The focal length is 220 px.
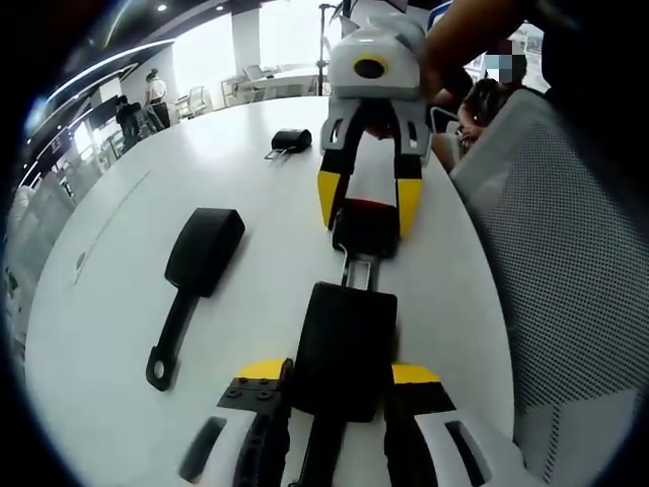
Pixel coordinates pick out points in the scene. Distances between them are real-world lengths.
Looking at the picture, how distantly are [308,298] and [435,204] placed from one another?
0.556ft

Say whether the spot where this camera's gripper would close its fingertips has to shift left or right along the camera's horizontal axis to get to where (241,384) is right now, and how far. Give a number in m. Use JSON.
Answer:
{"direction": "left", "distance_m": 0.043}

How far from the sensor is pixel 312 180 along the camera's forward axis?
23.5 centimetres

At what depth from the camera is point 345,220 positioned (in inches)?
6.67

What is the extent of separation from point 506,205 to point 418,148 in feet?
0.412

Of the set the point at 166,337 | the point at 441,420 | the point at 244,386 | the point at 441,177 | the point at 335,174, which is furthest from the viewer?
the point at 441,177

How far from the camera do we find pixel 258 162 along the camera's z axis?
10.50 inches

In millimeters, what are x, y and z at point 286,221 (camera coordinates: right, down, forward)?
(-45, -35, 195)

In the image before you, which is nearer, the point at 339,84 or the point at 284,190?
the point at 339,84

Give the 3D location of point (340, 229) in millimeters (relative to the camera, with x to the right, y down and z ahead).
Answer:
(4, -23, 167)

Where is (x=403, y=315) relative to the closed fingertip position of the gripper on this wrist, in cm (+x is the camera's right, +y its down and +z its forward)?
(4.4, -1.9, 2.7)

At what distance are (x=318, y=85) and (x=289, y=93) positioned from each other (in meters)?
0.949

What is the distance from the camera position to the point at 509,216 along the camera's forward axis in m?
0.172

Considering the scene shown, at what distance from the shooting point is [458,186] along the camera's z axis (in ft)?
0.829

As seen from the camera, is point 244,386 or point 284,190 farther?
point 284,190

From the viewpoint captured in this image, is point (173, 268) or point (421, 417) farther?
point (173, 268)

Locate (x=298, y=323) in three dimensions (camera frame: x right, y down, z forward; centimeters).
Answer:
(-2.5, 4.3, 13.9)

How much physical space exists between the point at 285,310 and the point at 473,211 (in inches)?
9.66

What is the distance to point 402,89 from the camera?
131 mm

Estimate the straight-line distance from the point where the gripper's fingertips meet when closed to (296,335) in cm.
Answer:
3.6

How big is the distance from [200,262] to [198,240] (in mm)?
20

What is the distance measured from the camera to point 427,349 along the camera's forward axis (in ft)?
0.418

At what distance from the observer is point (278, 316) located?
142 mm

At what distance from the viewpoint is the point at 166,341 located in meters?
0.118

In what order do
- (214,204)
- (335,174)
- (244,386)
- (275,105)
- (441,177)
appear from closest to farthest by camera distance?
1. (244,386)
2. (335,174)
3. (214,204)
4. (441,177)
5. (275,105)

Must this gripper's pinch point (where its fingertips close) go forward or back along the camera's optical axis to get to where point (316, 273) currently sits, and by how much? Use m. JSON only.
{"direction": "forward", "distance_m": 0.047}

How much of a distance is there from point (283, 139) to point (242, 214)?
5.55 inches
